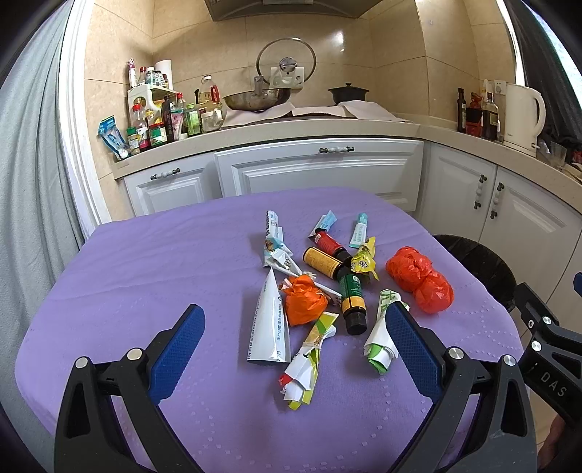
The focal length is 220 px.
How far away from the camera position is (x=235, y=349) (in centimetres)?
19.5

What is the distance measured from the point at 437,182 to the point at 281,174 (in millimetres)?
614

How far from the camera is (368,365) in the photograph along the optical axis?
0.169 metres

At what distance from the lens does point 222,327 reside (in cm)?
21.8

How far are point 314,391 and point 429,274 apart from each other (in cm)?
16.9

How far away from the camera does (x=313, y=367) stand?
163 millimetres

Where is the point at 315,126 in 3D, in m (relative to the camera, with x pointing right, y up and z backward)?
(0.074, 0.395, -0.667)

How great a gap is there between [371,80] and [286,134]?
921 millimetres

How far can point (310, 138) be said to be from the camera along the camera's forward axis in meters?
0.698

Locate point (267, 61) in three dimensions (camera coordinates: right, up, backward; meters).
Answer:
(-0.144, 0.991, -0.903)

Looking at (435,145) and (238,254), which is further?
(435,145)

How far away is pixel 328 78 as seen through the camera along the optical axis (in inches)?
40.82

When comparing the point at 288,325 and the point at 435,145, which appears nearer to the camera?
the point at 288,325

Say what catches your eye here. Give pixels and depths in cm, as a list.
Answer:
- purple table (146, 277): 29.7 cm

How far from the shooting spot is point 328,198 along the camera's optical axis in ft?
1.606

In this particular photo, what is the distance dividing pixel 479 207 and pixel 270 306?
0.743 m

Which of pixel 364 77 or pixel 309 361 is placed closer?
pixel 309 361

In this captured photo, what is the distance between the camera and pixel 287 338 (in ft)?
0.635
